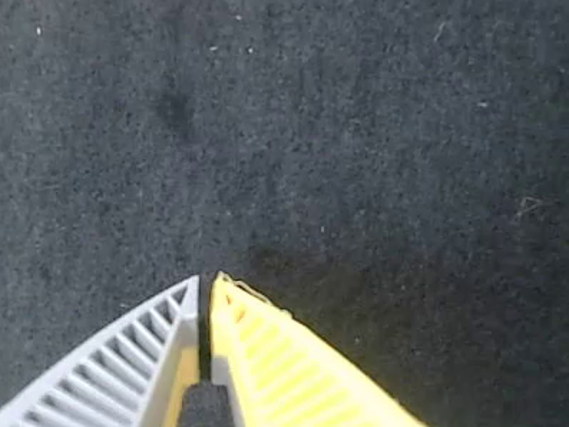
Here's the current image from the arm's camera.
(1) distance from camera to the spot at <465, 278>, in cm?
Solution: 15.1
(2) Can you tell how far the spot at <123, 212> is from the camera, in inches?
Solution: 6.0
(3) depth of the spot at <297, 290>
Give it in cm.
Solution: 15.3
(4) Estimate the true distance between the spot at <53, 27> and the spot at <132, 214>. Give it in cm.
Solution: 5.1
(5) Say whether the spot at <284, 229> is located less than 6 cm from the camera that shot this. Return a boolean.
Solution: False
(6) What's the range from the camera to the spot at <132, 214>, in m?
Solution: 0.153
